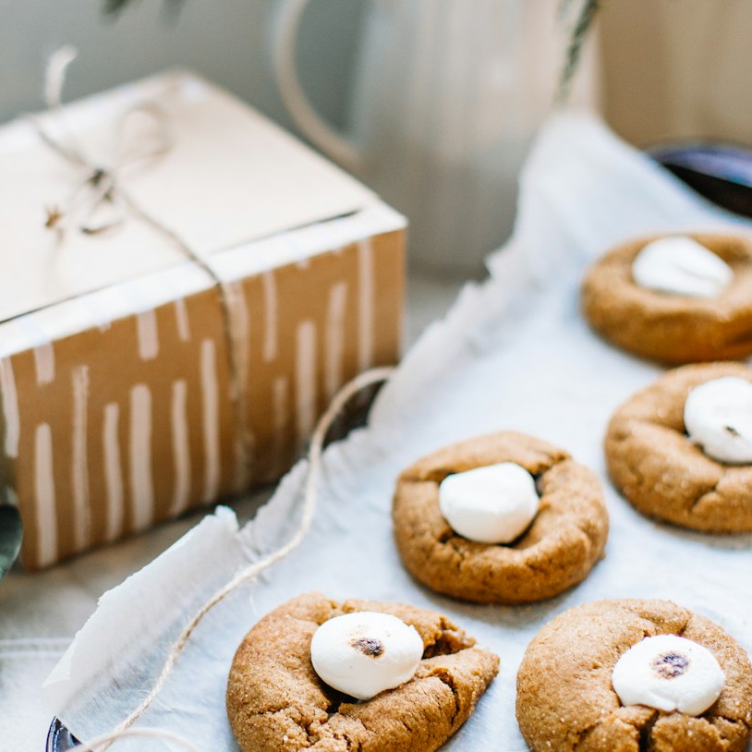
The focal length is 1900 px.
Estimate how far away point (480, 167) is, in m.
0.71
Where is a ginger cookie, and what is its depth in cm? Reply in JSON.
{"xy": [329, 717], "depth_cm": 51.9}
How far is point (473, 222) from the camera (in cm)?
72.5
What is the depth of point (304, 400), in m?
0.64
